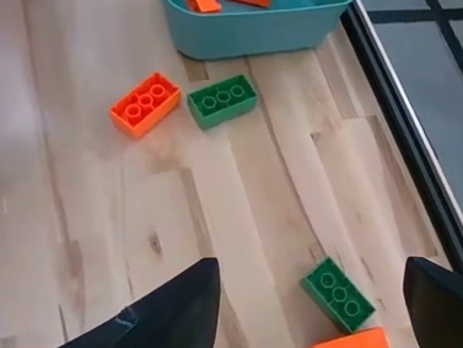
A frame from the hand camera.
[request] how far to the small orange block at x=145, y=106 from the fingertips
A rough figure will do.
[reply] About 32 centimetres.
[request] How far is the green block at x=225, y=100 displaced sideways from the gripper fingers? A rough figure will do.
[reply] About 7 centimetres to the left, I think.
